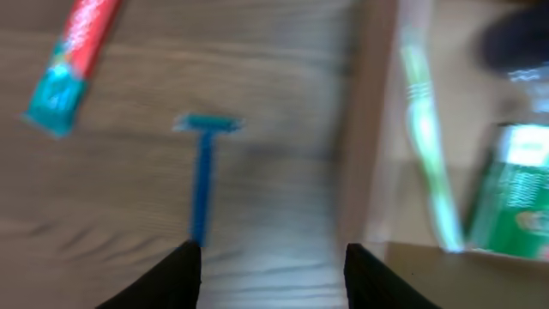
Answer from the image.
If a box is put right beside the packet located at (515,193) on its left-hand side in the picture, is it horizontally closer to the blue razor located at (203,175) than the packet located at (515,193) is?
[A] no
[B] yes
[B] yes
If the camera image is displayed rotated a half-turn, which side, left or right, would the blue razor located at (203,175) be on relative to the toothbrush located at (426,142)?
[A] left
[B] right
[B] right
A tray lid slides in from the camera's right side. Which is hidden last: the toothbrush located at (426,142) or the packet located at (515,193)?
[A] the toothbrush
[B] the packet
[A] the toothbrush
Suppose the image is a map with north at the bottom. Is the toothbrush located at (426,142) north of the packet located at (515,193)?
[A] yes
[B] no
[B] no
